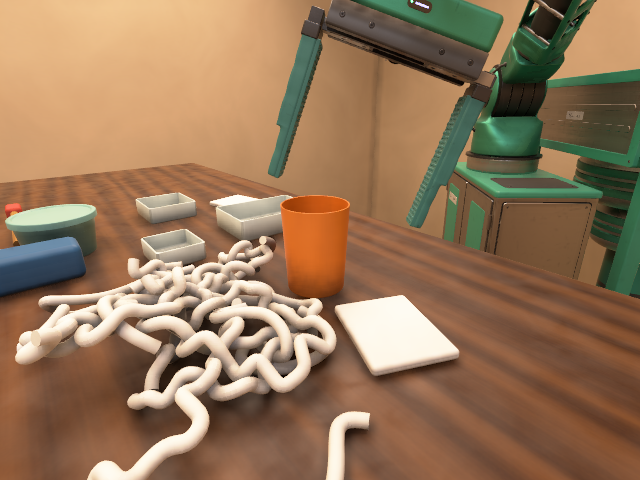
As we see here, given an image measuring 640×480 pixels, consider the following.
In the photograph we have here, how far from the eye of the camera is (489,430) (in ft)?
0.777

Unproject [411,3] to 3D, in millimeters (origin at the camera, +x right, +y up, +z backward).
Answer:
(69, 178, -270)

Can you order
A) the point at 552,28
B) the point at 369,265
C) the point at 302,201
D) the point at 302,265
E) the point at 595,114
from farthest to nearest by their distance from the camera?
the point at 595,114
the point at 552,28
the point at 369,265
the point at 302,201
the point at 302,265

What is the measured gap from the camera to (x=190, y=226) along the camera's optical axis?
25.01 inches

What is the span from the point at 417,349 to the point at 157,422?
203mm

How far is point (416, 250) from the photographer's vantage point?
20.72 inches

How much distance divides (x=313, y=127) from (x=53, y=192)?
1.423 metres

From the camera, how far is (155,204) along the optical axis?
726mm

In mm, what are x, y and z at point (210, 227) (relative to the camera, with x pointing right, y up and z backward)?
(-192, 22, -629)

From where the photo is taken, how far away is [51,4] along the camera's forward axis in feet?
4.004

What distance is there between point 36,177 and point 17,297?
3.914 ft

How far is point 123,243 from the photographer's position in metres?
0.559

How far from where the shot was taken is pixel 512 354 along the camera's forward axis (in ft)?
1.011

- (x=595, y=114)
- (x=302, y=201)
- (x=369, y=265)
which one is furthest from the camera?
(x=595, y=114)

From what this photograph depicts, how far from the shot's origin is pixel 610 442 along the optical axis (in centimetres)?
22.8

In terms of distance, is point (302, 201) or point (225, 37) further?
point (225, 37)

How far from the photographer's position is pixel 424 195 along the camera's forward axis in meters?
0.323

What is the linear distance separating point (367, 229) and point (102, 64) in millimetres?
1334

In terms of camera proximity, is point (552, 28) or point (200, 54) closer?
point (552, 28)

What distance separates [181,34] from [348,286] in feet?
5.038

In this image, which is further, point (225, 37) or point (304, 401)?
point (225, 37)

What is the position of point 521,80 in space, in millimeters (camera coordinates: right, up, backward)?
(453, 358, -804)

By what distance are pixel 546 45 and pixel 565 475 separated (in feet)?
2.538
